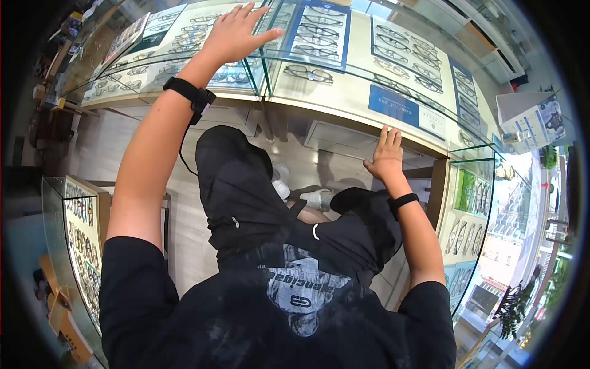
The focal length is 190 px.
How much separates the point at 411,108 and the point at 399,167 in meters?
0.243

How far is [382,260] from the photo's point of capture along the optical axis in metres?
0.489

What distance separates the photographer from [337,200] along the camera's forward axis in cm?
82.0

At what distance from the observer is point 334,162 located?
1137 millimetres

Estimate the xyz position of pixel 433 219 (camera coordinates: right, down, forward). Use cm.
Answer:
(49.3, 10.7, 52.5)

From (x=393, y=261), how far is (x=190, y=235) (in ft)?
4.179

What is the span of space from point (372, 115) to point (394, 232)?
361mm

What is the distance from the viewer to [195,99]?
22.9cm

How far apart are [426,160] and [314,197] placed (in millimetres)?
562

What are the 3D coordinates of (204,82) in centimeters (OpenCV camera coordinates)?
(-13.5, -16.3, 22.9)

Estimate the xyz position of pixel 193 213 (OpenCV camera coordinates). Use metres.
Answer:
(-0.702, 0.168, 1.182)

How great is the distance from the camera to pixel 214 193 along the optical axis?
47.4cm

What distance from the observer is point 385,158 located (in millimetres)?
447

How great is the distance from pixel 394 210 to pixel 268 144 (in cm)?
93.0

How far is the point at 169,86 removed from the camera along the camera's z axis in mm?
193

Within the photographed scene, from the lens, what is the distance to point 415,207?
364 mm

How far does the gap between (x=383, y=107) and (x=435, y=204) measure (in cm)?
38.3

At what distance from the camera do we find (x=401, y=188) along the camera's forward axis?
39.9 centimetres
